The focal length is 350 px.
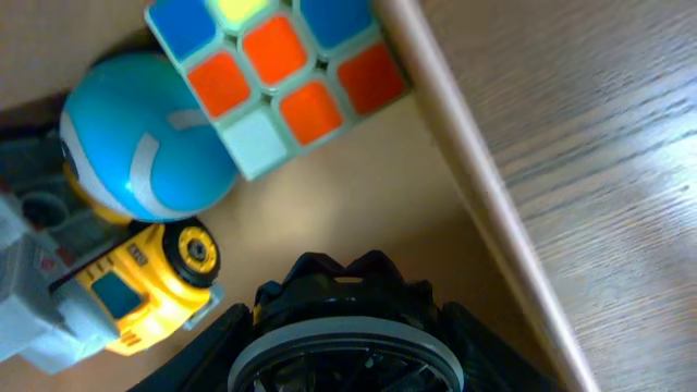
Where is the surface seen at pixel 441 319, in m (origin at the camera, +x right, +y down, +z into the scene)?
(0.022, 0.030, 0.086)

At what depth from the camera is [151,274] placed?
5.34 inches

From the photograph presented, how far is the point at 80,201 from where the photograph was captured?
12.7cm

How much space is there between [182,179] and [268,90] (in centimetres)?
4.2

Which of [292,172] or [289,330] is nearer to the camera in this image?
[289,330]

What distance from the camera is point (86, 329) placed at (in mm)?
117

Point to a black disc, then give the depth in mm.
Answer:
(343, 328), 73 mm

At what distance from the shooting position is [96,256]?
127mm

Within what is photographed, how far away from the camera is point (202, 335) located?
0.073 metres

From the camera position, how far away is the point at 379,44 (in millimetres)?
92

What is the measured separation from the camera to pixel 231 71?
9.8 centimetres

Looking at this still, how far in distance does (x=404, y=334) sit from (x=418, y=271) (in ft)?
0.331

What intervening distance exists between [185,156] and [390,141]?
82 millimetres

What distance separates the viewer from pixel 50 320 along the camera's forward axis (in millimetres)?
110

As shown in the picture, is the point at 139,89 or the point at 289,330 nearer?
the point at 289,330

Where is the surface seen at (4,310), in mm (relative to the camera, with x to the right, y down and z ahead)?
(-105, 34, 106)

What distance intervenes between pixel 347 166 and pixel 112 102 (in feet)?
0.296

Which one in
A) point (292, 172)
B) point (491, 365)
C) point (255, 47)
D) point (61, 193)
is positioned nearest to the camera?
point (491, 365)
